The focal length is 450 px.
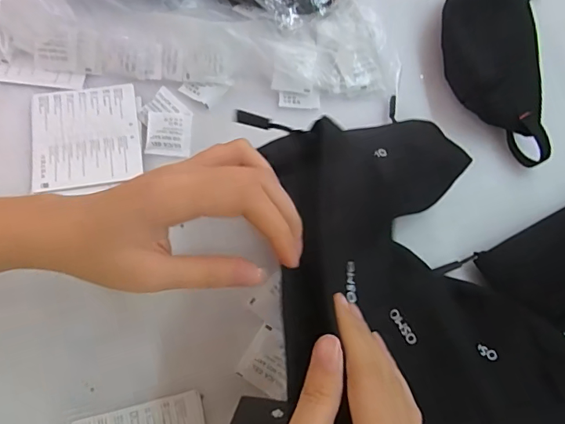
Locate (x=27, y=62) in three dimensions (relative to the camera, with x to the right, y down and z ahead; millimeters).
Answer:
(-241, -141, 409)

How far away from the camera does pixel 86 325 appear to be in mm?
323

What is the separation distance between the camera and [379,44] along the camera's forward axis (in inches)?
17.74

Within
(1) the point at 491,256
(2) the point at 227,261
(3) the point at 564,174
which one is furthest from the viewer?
(3) the point at 564,174

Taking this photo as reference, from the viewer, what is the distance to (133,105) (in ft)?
1.330

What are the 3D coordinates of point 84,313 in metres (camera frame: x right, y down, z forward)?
(-0.145, 0.075, 0.324)

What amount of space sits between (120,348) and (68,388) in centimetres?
4.3

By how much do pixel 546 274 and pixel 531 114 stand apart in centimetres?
14.7

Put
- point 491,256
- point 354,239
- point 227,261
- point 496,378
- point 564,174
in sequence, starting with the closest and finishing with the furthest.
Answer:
1. point 227,261
2. point 354,239
3. point 496,378
4. point 491,256
5. point 564,174

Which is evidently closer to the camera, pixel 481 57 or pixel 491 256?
pixel 491 256

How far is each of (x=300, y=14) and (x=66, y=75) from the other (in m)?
0.230

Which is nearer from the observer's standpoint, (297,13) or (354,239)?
(354,239)

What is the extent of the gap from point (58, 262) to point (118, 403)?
13.6 cm

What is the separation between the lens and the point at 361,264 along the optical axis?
0.293 meters

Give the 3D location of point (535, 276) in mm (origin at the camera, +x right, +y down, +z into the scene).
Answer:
(206, 52, 381)

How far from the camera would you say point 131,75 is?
417mm

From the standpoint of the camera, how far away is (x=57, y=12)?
0.359 meters

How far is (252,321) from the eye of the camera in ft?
1.149

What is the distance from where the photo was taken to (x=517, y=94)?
16.77 inches

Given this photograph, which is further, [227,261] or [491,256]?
[491,256]

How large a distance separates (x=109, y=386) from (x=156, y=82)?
26.6 centimetres

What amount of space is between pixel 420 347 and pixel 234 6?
363 mm

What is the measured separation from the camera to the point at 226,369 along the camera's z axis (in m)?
0.337
